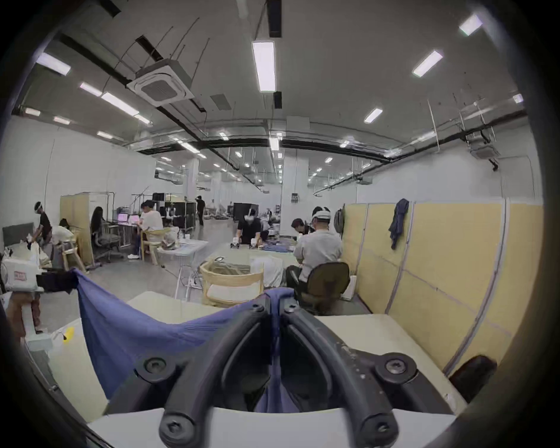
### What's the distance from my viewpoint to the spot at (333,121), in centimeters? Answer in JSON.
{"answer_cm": 609}

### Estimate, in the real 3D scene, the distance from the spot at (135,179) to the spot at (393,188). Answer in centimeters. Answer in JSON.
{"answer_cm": 1044}

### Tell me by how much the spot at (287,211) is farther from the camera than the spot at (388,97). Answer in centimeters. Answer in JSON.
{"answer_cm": 292}

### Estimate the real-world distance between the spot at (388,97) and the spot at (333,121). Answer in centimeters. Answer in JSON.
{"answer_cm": 272}

